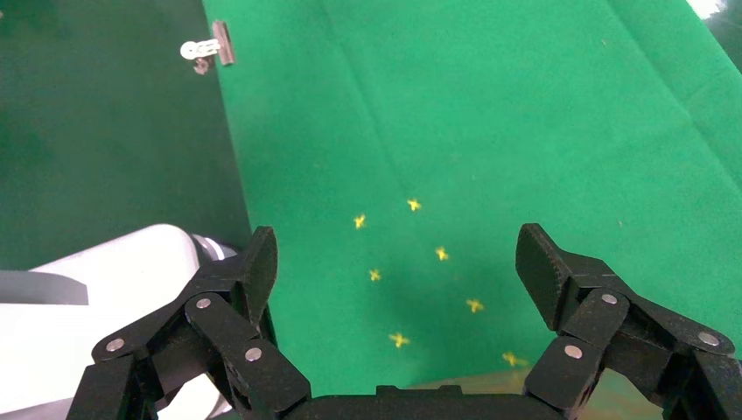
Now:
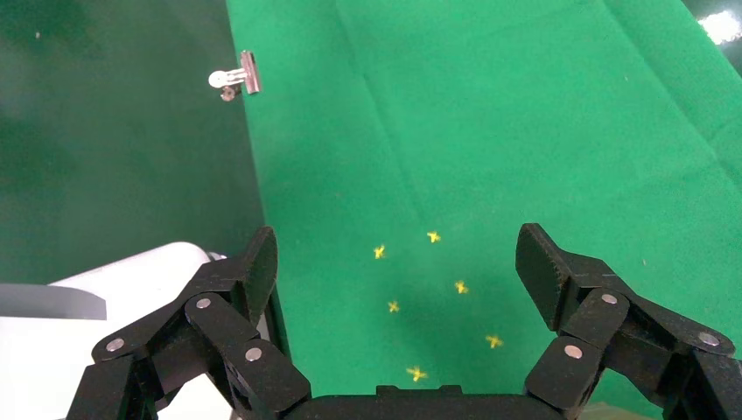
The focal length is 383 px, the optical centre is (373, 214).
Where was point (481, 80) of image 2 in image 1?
[459, 47]
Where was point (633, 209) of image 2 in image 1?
[610, 172]
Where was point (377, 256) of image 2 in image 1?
[358, 226]
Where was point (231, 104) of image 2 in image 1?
[205, 77]
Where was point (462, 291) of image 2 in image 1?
[443, 258]
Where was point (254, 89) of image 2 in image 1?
[228, 61]
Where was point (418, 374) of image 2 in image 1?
[400, 340]
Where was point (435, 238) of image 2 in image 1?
[415, 206]
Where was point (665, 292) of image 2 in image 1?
[640, 252]
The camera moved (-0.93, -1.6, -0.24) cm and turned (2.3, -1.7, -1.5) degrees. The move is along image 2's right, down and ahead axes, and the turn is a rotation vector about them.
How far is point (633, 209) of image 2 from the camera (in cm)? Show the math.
In image 1: (610, 172)
Lens distortion: small
With the camera's turn undone = (610, 172) rotated by (-2.3, 1.7, 1.5) degrees = (626, 193)
Disparity in y = 193 - 209 = -16 px
Pixels from centre = 193 - 214 = -21 px
Depth = (focal length * move down - pixels from centre * move ahead) / disparity = (383 * (-1.6) - (-21) * (-0.24)) / (-16) = (-612.8 - 5.04) / (-16) = -617.84 / (-16) = 38.6 cm
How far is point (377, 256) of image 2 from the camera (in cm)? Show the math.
In image 1: (358, 226)
Lens distortion: small
With the camera's turn undone = (358, 226) rotated by (-2.3, 1.7, 1.5) degrees = (369, 241)
Disparity in y = 241 - 256 = -15 px
Pixels from centre = 241 - 214 = 27 px
Depth = (focal length * move down - pixels from centre * move ahead) / disparity = (383 * (-1.6) - 27 * (-0.24)) / (-15) = (-612.8 - (-6.48)) / (-15) = -606.32 / (-15) = 40.4 cm
